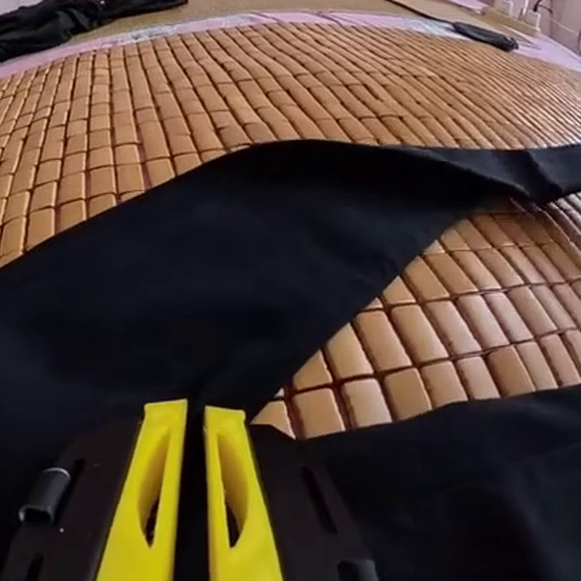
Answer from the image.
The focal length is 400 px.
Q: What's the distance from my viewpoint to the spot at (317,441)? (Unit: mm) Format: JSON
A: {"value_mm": 196}
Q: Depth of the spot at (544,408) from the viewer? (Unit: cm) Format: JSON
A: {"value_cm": 22.9}
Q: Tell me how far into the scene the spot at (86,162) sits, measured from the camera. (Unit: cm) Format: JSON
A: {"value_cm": 38.5}
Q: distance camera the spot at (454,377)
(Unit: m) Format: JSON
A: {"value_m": 0.245}
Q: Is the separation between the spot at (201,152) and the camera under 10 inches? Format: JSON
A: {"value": false}
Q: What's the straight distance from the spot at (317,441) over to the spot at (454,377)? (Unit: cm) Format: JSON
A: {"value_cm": 10.5}
